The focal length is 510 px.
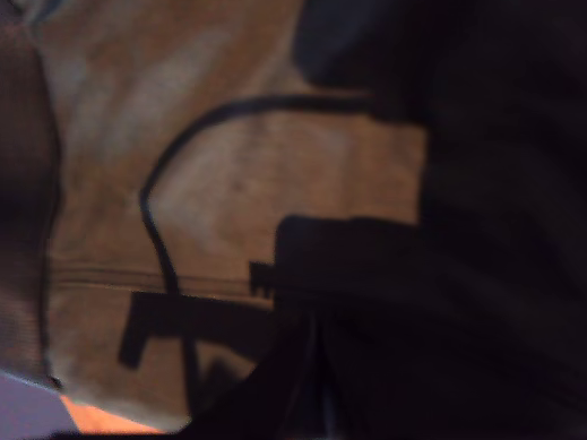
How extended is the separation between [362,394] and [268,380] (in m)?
0.017

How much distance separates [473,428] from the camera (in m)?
0.117

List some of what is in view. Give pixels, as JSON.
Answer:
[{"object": "thick waistband", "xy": [3, 233]}, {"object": "underwear", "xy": [225, 186]}]

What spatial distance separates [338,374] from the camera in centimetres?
9.8

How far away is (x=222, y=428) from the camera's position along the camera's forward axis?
3.13 inches

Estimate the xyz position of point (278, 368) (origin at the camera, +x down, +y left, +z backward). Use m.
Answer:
(0.029, 0.003, -0.100)

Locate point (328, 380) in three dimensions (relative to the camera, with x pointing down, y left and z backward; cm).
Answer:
(3.4, -0.7, -10.9)

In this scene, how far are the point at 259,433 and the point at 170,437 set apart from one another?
0.071 feet

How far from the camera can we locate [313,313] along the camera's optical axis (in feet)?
0.431

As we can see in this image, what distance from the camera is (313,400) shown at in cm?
11.4

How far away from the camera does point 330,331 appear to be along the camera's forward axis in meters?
0.118

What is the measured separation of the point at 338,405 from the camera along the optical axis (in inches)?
3.84

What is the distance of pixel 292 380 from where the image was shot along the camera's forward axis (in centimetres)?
9.5
